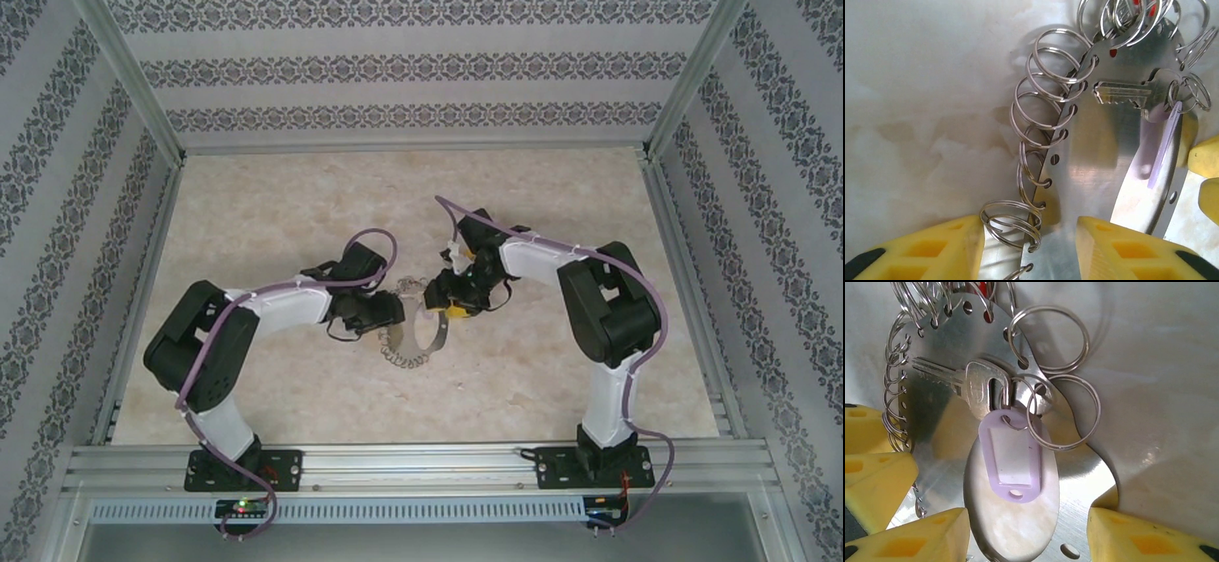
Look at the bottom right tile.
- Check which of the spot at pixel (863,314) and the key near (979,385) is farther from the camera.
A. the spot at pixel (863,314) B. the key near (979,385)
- A
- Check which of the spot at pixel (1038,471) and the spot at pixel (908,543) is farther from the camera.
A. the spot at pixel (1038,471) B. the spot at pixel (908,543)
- A
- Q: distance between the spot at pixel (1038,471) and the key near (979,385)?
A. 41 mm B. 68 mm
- A
